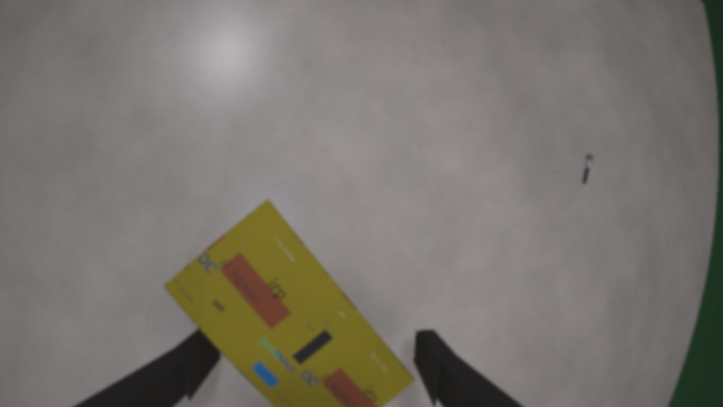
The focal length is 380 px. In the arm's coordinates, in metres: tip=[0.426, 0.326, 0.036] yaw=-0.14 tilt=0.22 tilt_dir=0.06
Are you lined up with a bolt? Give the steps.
Bolt: at (587, 167)
Where the gripper would land: (311, 338)
Error right in the image ≈ 0.174 m
Error up in the image ≈ 0.090 m
Image right, in the arm's axes = (cos(yaw), sin(yaw)) = (cos(-0.14), sin(-0.14)) = (0.990, -0.140)
Image up, in the arm's axes = (-sin(yaw), cos(yaw)) = (0.140, 0.990)
Move = error right × image right + error up × image up = 0.174 × (0.990, -0.140) + 0.090 × (0.140, 0.990) = (0.185, 0.065) m
New position = tip + move = (0.426, 0.326) + (0.185, 0.065) = (0.611, 0.391) m
Length of the move = √(0.185² + 0.065²) = 0.196 m
Lined up (within 0.02 m)? 0.196 ≥ 0.02, so no
